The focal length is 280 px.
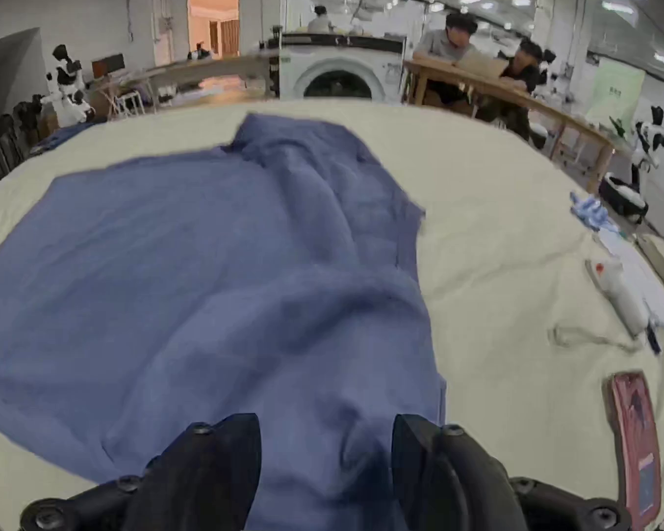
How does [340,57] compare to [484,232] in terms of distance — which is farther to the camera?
[340,57]

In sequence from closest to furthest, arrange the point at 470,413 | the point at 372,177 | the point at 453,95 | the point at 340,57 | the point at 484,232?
the point at 470,413, the point at 484,232, the point at 372,177, the point at 340,57, the point at 453,95

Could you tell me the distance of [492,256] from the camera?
26.5 cm

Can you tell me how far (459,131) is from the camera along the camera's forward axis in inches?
26.27

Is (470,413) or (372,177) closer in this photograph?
(470,413)

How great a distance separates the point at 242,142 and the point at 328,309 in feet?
1.032

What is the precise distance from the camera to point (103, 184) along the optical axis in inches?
13.14

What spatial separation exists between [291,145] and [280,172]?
0.183 feet

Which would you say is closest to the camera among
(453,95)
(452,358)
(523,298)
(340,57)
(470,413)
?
(470,413)

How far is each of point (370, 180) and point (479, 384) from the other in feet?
0.853

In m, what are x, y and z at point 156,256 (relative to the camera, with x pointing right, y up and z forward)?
(-0.163, 0.012, 0.226)

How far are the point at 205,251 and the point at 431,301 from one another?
198 millimetres

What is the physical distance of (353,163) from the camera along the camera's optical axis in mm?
363

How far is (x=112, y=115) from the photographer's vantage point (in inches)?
117.32

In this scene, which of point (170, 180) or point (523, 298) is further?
point (170, 180)

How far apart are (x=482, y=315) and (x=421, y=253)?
0.268ft

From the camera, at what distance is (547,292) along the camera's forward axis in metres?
0.233

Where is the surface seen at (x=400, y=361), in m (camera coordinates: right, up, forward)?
(0.044, -0.060, 0.166)

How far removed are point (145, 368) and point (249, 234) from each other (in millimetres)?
151

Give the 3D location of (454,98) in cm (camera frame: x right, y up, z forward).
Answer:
(88.5, 123.4, 168.7)

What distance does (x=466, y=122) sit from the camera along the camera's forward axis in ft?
2.606

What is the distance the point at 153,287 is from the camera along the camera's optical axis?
20.0cm

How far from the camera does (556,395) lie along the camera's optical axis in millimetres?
153
